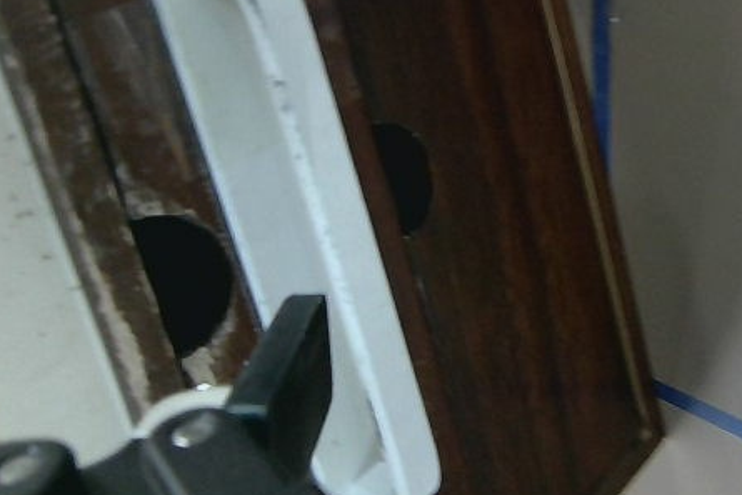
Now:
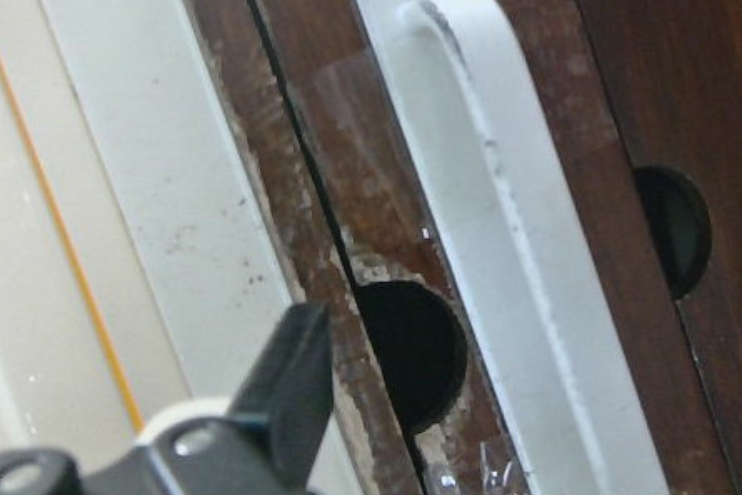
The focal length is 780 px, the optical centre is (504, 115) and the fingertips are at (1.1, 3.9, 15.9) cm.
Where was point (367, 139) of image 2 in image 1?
[144, 82]
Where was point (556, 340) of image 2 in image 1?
[329, 251]
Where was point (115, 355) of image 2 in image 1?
out of view
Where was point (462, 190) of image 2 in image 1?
[235, 133]
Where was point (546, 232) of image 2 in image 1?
[325, 160]
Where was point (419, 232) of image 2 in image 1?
[191, 170]
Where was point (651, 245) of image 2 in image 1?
[386, 189]
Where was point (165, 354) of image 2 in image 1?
out of view
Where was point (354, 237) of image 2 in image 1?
[129, 173]
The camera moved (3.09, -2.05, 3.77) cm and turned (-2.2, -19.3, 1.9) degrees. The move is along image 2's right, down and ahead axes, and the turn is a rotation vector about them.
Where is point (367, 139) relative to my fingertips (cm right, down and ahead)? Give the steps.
In image 1: (144, 82)
Lens distortion: small
Without the rotation = (144, 82) rotated by (2.2, 19.3, -1.9) degrees = (428, 63)
Parallax in y = 63 - 139 = -76 px
Pixels from centre = 63 - 115 = -52 px
Depth = (focal length * move down - pixels from centre * move ahead) / parallax = (780 * (-2.05) - (-52) * 3.77) / (-76) = (-1599 - (-196.04)) / (-76) = -1402.96 / (-76) = 18.5 cm
Right of the camera = (x - centre x) * depth / focal length = (367 - 504) * 18.5 / 780 = -3.2 cm
Down from the camera = (y - centre y) * depth / focal length = (139 - 115) * 18.5 / 780 = 0.6 cm
From the fingertips = (right, down, depth) - fingertips = (-3.2, 0.6, 18.5) - (1.1, 3.9, 15.9) = (-4.3, -3.3, 2.6) cm
Between the fingers? no
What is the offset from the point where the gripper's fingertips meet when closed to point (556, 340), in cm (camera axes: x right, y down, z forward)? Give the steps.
In image 1: (329, 251)
Lens distortion: small
Without the rotation = (329, 251) rotated by (2.2, 19.3, -1.9) degrees = (599, 219)
Parallax in y = 219 - 340 = -121 px
Pixels from centre = 219 - 115 = 104 px
Depth = (focal length * move down - pixels from centre * move ahead) / parallax = (780 * (-2.05) - 104 * 3.77) / (-121) = (-1599 - 392.08) / (-121) = -1991.08 / (-121) = 16.5 cm
Right of the camera = (x - centre x) * depth / focal length = (556 - 504) * 16.5 / 780 = 1.1 cm
Down from the camera = (y - centre y) * depth / focal length = (340 - 115) * 16.5 / 780 = 4.8 cm
From the fingertips = (right, down, depth) - fingertips = (1.1, 4.8, 16.5) - (1.1, 3.9, 15.9) = (0.0, 0.9, 0.6) cm
Between the fingers? yes
